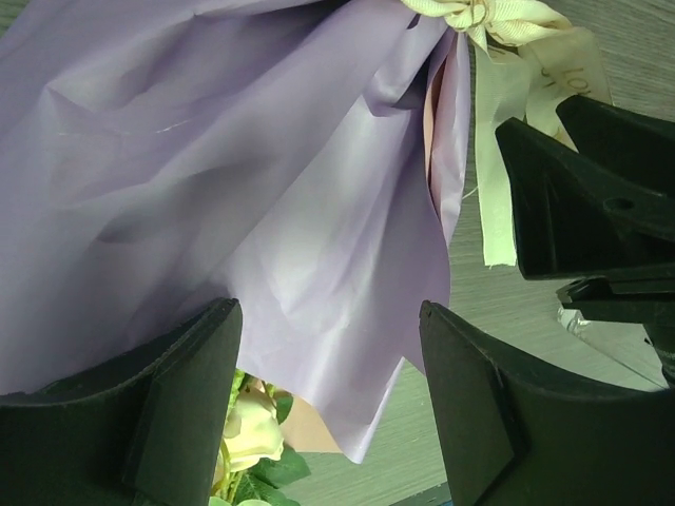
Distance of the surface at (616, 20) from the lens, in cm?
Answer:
22.7 cm
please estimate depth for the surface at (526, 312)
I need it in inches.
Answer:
14.2 in
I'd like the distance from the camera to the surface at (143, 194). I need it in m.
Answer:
0.097 m
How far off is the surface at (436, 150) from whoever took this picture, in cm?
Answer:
15.8 cm
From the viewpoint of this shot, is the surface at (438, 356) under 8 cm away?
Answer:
no
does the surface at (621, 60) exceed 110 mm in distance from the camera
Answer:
yes
